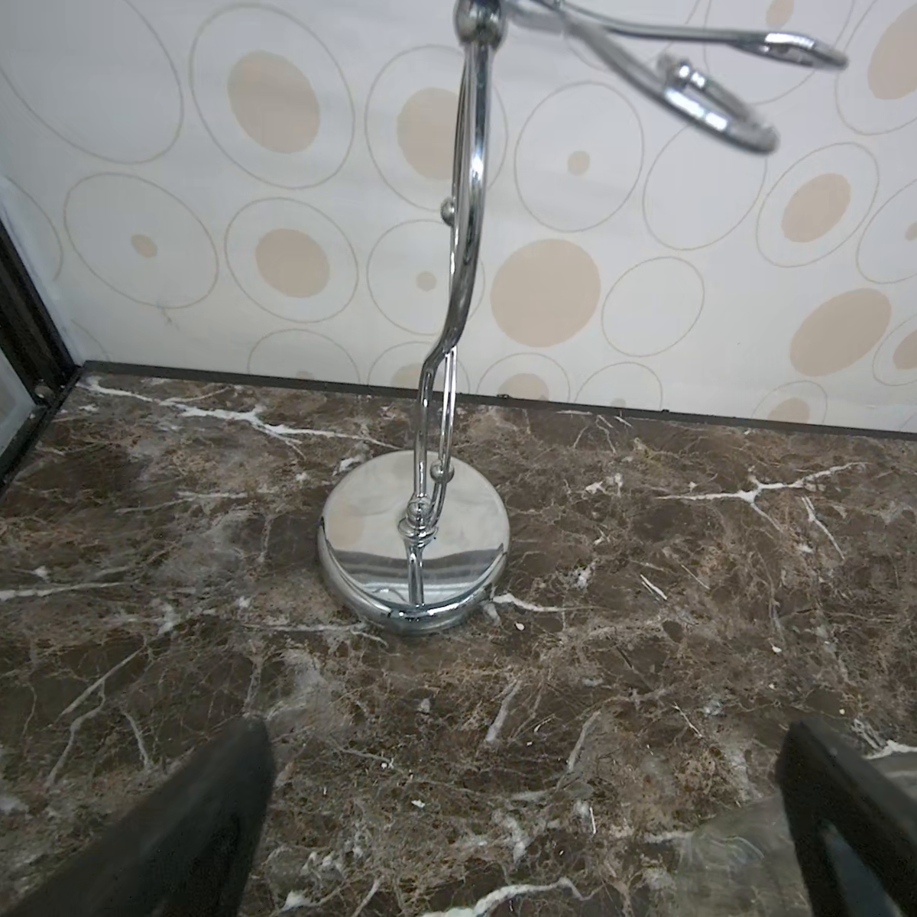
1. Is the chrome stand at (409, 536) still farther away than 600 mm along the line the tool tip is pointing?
no
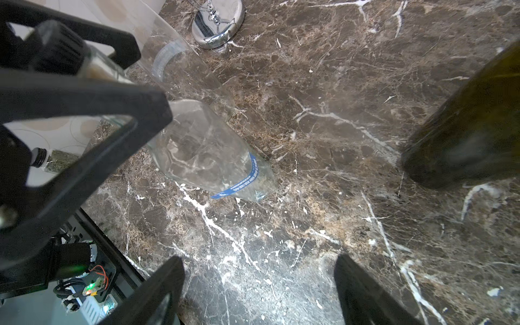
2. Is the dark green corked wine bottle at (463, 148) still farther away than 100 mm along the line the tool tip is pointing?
no
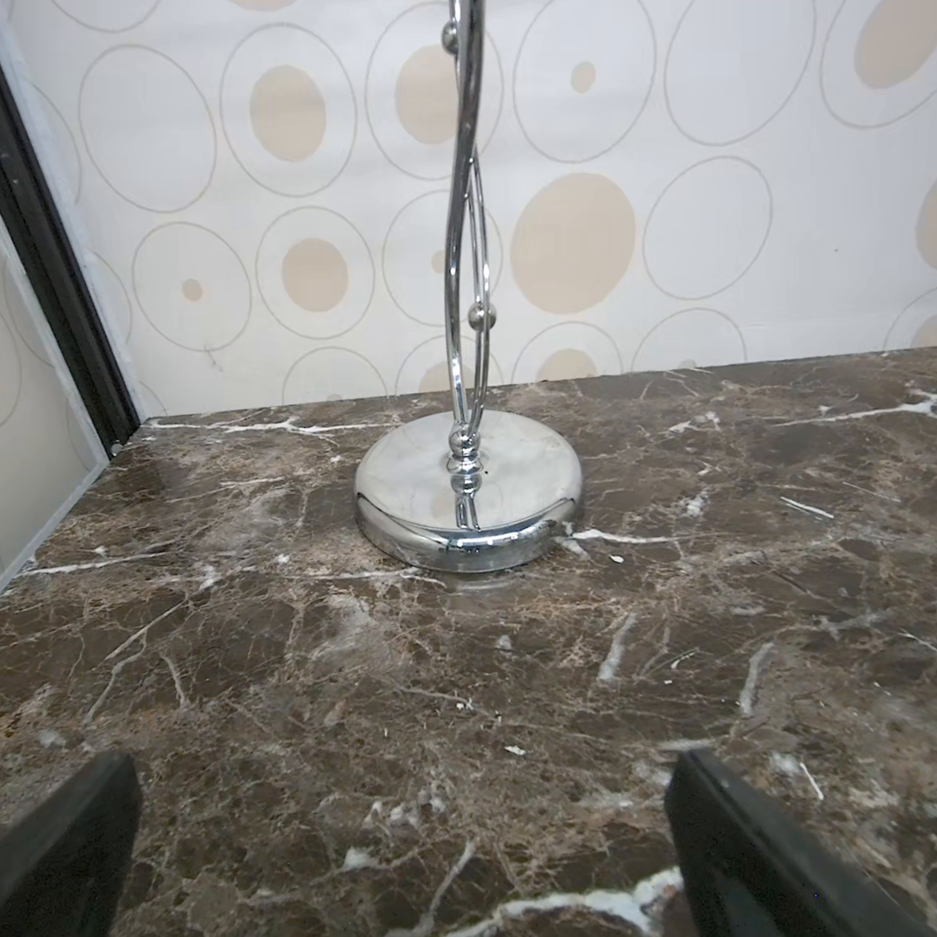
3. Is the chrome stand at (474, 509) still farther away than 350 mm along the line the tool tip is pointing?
no
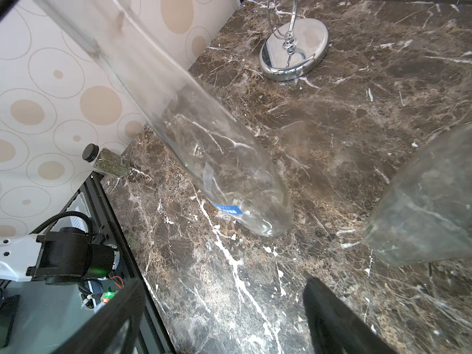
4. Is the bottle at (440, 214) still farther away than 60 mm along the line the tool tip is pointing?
no
